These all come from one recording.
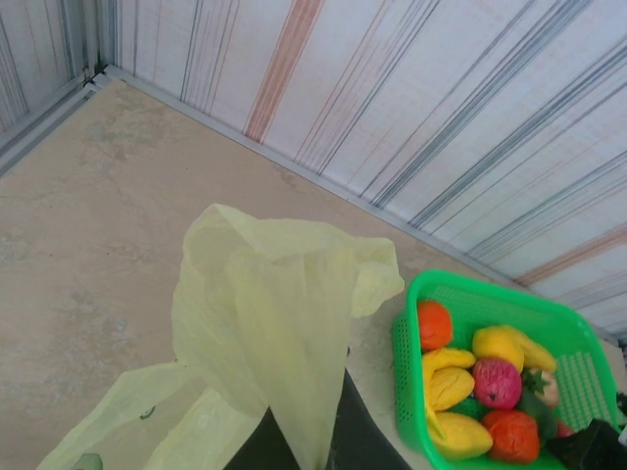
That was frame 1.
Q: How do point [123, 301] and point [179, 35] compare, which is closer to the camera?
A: Point [123, 301]
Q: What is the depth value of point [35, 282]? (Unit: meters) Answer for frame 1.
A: 0.433 m
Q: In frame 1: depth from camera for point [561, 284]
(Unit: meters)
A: 0.758 m
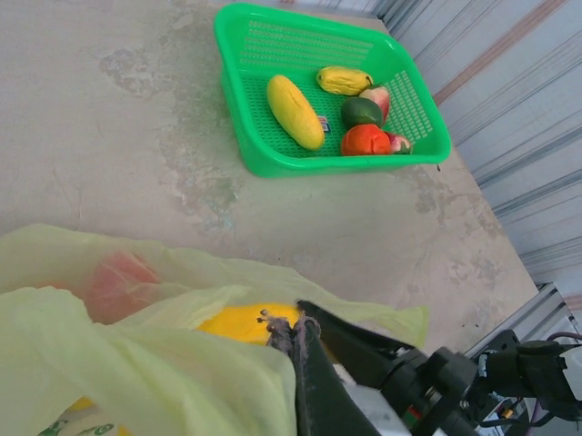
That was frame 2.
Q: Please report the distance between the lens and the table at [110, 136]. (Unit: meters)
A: 0.433 m
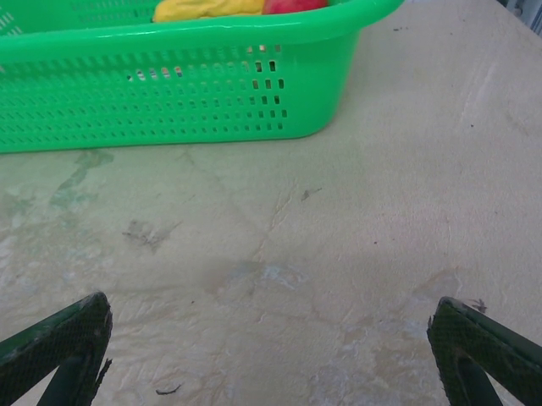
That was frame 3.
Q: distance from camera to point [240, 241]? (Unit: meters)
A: 0.190 m
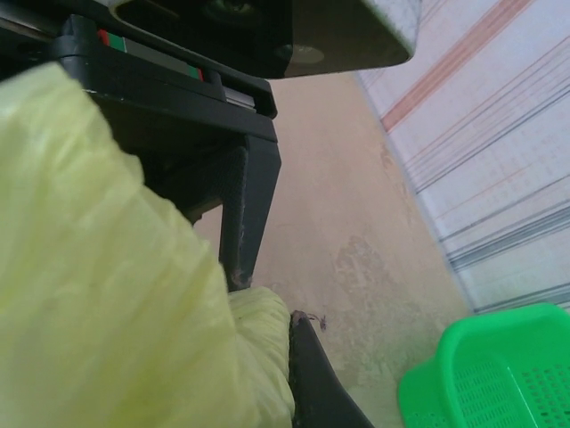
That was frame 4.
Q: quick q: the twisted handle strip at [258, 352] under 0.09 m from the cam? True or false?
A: True
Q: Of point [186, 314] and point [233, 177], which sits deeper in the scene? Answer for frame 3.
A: Point [233, 177]
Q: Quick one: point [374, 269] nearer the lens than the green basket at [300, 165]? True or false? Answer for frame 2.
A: False
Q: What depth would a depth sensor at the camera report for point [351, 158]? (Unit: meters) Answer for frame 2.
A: 0.465 m
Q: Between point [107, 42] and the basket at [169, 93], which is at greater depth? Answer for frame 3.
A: The basket at [169, 93]
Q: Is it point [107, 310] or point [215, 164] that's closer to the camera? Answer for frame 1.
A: Point [107, 310]
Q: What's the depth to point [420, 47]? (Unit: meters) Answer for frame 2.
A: 0.849 m
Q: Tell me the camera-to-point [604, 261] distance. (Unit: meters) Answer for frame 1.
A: 0.683 m
